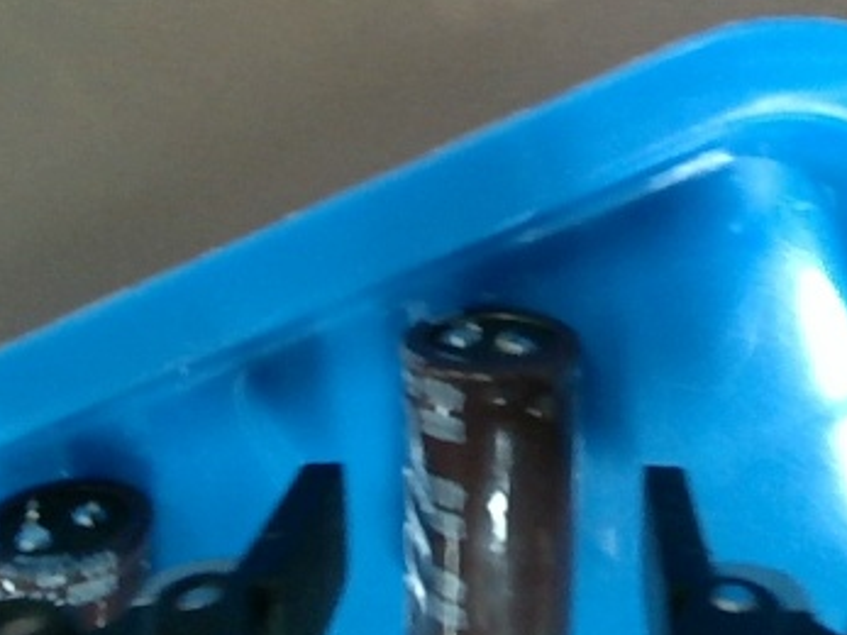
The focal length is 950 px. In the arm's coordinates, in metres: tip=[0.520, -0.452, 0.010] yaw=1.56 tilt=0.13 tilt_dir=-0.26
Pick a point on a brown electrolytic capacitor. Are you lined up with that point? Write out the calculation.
Brown electrolytic capacitor: pixel (489, 511)
Where the gripper would land: (490, 548)
Gap right in the picture: about 0.002 m
Gap up in the picture: about 0.013 m
Picture right, in the arm's axes = (cos(yaw), sin(yaw)) = (cos(1.56), sin(1.56)) = (0.011, 1.000)
Picture up, in the arm's axes = (-sin(yaw), cos(yaw)) = (-1.000, 0.011)
Move = gap right * picture right + gap up * picture up = 0.002 * (0.011, 1.000) + 0.013 * (-1.000, 0.011) = (-0.013, 0.002) m
Target = tip + move = (0.520, -0.452) + (-0.013, 0.002) = (0.507, -0.450) m
Distance to move = sqrt((-0.013)^2 + 0.002^2) = 0.013 m
Lined up (within 0.02 m)? 0.013 < 0.02, so yes
